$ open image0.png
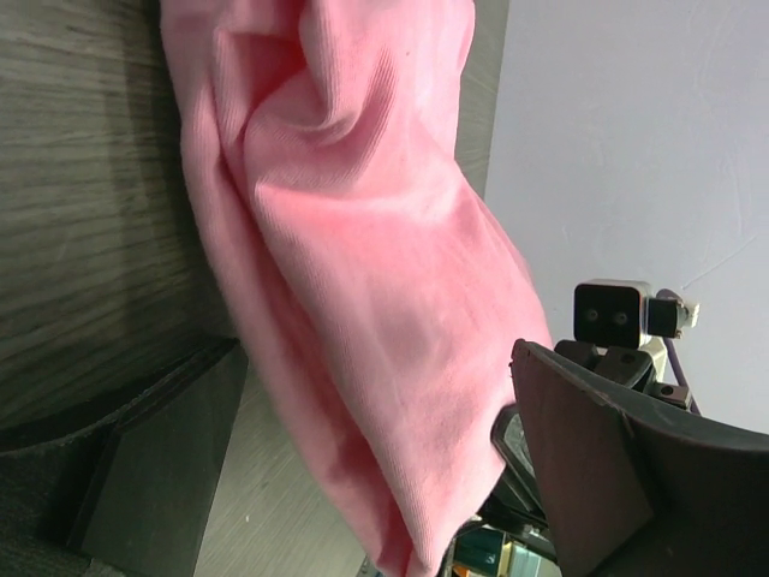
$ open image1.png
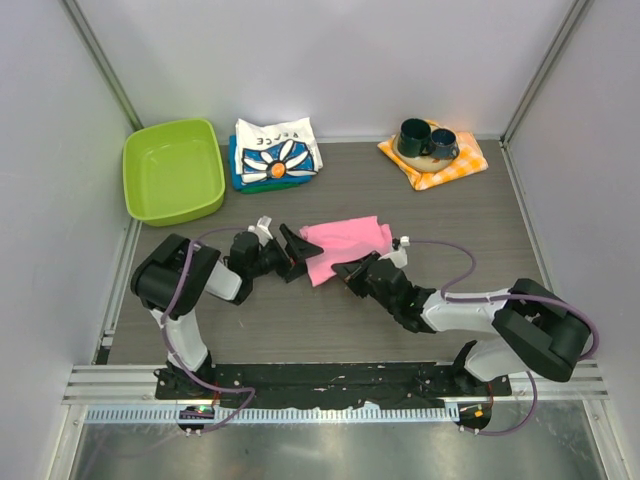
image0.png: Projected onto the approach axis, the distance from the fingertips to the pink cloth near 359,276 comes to 5 millimetres.
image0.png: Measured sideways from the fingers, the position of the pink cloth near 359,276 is 4 millimetres to the left.
